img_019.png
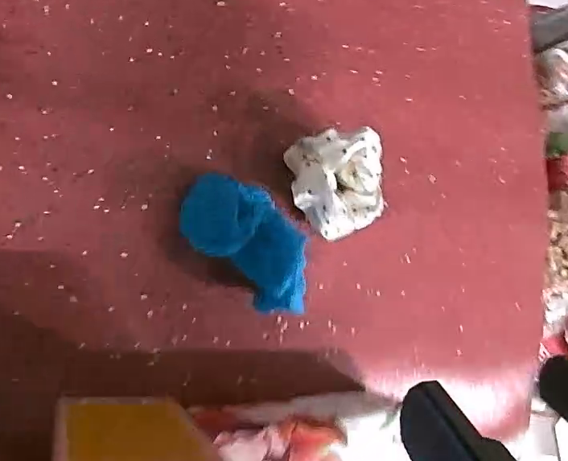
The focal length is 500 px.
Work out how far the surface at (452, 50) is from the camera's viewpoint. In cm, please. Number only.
43.6
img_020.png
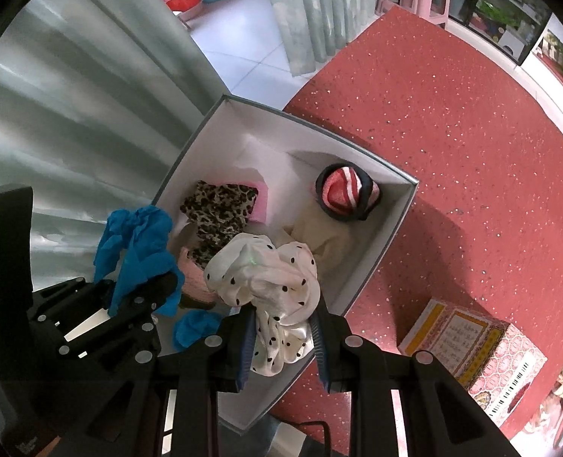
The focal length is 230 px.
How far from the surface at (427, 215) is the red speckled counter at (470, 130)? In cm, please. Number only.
16.5
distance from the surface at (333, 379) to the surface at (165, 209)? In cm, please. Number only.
22.7
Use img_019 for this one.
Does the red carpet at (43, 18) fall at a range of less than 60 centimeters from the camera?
Yes.
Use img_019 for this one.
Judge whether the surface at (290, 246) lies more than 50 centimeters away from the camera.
No.
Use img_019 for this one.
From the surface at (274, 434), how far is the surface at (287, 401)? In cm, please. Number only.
7.2
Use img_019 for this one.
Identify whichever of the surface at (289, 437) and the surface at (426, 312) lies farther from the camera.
surface at (426, 312)
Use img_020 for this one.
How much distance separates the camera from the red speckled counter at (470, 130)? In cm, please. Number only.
23.4
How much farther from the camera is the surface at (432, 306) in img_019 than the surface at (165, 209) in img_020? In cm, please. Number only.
17.4
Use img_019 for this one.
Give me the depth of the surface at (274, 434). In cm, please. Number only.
26.6
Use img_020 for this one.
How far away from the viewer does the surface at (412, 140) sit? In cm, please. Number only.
25.5
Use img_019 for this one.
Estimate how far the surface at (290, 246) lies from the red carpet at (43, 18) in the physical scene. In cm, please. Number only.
22.2
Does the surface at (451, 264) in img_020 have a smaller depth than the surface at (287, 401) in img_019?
Yes.
